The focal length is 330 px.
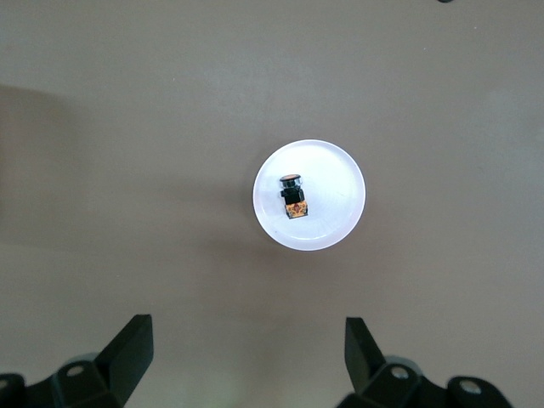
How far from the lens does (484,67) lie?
0.53 metres

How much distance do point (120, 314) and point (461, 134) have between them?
67.2 centimetres

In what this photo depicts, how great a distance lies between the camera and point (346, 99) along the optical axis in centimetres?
53.0

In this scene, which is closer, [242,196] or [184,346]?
[242,196]

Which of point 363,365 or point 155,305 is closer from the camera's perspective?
point 363,365

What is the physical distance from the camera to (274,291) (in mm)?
593

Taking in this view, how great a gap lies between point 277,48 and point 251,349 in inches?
20.78

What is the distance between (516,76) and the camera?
1.740 feet

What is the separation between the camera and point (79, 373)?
0.342 ft

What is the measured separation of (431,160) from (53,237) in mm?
660

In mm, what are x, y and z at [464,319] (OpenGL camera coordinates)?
(359, -215, -614)

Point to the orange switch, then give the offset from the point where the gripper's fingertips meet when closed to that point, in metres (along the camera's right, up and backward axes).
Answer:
(293, 193), offset (0.042, 0.079, -0.364)

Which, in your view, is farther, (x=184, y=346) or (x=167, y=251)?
(x=184, y=346)

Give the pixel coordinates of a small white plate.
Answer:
(335, 200)

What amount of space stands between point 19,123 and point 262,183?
40.1 centimetres

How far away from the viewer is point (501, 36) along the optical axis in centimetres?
51.8

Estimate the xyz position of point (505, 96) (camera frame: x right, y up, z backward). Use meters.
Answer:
(0.380, 0.179, -0.536)

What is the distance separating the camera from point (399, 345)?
62.1cm

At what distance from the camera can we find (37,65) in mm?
507
